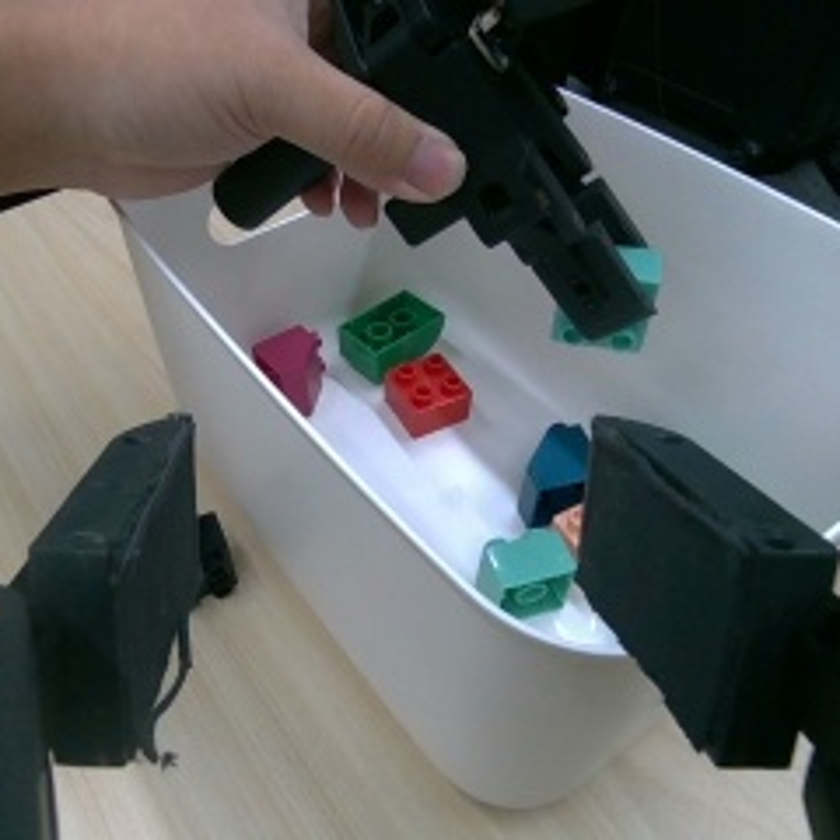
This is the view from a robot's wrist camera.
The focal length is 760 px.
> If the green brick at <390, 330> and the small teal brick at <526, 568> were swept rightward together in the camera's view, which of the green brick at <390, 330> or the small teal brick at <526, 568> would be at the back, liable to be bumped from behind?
The green brick.
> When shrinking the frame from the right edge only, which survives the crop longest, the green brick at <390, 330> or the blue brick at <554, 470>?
The green brick.
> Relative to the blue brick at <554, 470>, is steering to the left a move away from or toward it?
Away from.
